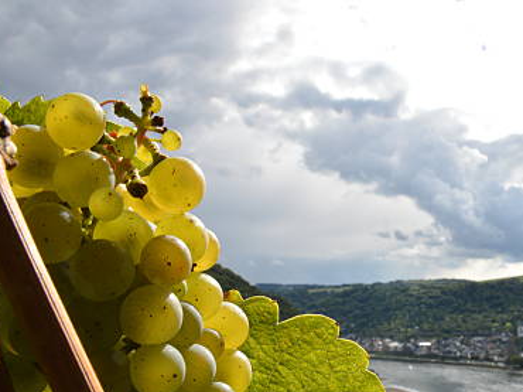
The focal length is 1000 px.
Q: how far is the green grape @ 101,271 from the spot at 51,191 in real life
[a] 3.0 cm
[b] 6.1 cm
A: [a] 3.0 cm
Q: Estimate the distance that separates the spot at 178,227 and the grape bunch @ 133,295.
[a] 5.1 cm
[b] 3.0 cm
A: [b] 3.0 cm
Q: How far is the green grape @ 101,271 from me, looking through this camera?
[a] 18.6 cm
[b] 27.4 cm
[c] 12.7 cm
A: [b] 27.4 cm
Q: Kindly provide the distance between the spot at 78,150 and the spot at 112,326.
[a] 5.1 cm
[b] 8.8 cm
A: [a] 5.1 cm
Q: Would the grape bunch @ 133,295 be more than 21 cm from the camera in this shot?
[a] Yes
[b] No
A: [a] Yes
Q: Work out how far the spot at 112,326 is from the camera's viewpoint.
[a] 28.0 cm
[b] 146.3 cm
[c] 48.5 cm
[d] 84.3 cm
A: [a] 28.0 cm
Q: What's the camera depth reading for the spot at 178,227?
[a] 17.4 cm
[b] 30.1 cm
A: [b] 30.1 cm
